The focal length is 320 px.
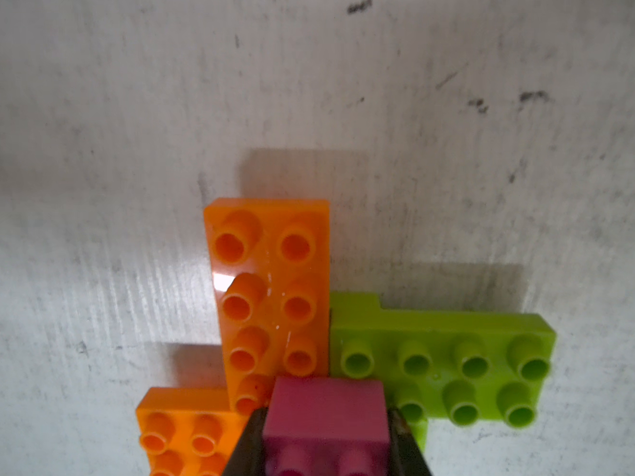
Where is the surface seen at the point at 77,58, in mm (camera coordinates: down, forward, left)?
(-47, 92, 67)

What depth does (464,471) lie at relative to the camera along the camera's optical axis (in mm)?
135

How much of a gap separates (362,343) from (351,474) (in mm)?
30

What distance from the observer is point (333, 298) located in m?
0.10

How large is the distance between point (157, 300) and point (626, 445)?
0.637 ft

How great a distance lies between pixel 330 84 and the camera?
0.305ft

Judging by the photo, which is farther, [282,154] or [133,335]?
[133,335]

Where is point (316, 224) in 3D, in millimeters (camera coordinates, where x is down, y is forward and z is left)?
(-3, 83, 0)

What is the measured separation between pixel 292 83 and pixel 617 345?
5.57 inches

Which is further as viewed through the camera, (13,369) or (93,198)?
(13,369)

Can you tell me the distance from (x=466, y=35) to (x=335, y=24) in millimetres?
36

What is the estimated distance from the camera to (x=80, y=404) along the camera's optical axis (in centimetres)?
12.9

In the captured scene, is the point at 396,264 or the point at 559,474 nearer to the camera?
the point at 396,264

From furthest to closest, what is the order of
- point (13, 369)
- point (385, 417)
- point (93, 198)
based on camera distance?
point (13, 369) → point (93, 198) → point (385, 417)

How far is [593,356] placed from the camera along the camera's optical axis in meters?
0.12

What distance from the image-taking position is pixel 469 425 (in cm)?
9.5

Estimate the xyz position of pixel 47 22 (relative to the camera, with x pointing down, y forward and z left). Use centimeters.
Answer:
(-5.4, 9.0, 7.3)

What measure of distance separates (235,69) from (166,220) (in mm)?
49

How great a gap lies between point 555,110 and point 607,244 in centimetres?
4.6

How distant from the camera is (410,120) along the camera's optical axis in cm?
9.5

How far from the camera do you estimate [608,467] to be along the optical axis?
132 millimetres

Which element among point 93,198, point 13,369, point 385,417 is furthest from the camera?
point 13,369

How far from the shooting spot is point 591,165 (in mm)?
97
